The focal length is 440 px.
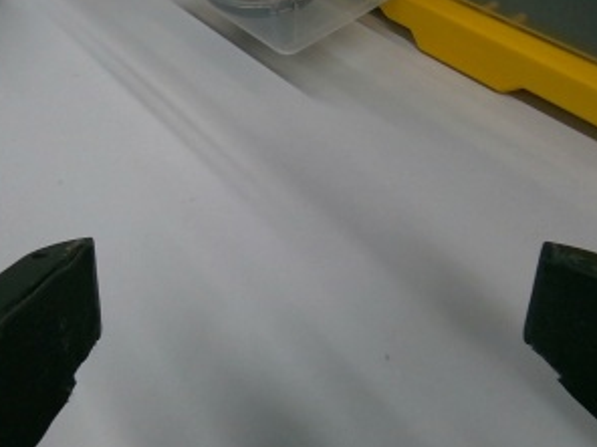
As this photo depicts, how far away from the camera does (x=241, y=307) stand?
152mm

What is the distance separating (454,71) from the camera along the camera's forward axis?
22.8cm

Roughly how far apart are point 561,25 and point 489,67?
0.03 meters

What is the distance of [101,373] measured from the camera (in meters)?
0.14

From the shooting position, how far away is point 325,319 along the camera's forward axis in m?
0.15

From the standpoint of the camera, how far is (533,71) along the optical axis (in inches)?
7.86

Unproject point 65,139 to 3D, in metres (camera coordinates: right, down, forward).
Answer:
(-0.107, -0.039, 0.193)

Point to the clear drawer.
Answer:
[285, 9]

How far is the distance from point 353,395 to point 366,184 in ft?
0.28

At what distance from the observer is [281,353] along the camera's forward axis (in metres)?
0.14

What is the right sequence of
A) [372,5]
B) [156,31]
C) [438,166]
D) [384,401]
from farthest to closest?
1. [156,31]
2. [372,5]
3. [438,166]
4. [384,401]

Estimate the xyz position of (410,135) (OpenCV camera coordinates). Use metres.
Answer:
(0.050, -0.040, 0.201)

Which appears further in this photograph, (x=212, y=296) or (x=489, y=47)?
(x=489, y=47)

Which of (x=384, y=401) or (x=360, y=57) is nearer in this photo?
(x=384, y=401)

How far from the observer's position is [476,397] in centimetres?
14.0

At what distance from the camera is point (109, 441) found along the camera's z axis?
0.13 metres

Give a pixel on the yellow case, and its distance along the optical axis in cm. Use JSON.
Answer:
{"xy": [547, 69], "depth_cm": 19.4}

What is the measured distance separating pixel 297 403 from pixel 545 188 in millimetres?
134

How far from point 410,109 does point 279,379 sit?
139mm
